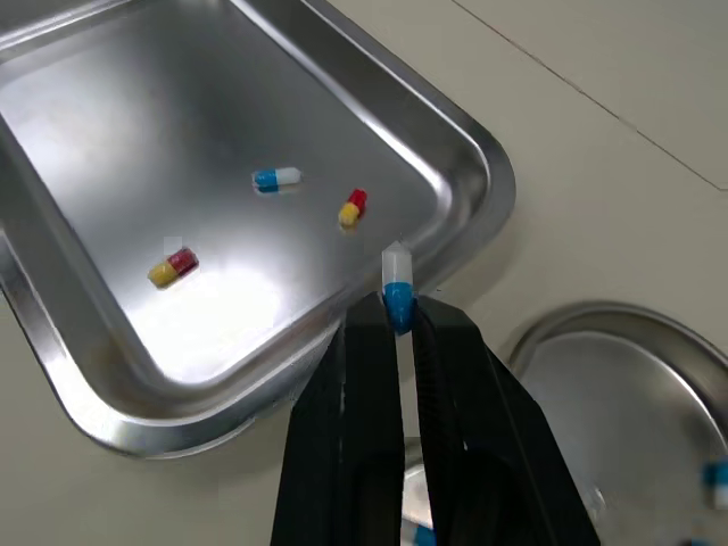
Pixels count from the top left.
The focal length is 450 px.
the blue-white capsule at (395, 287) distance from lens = 103 mm.
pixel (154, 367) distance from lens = 180 mm.
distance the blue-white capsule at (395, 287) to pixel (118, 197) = 180 mm.
